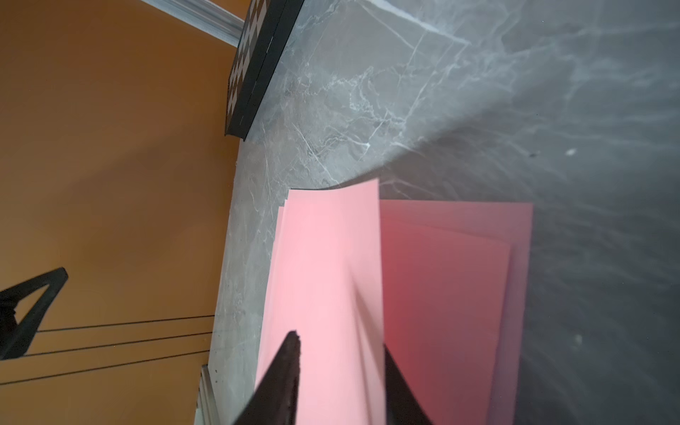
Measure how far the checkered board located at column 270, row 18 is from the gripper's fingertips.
The checkered board located at column 270, row 18 lies roughly 0.367 metres from the fingertips.
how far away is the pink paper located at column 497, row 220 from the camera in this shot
From the viewpoint of this photo, the pink paper located at column 497, row 220 is 0.091 metres away.
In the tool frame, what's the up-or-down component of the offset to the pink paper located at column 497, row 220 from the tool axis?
In the eye-in-hand camera, the up/down gap between the gripper's aim and the pink paper located at column 497, row 220 is 0.043 metres up.
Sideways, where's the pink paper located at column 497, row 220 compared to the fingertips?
In the left-right direction, the pink paper located at column 497, row 220 is displaced from the claw by 0.062 metres right.
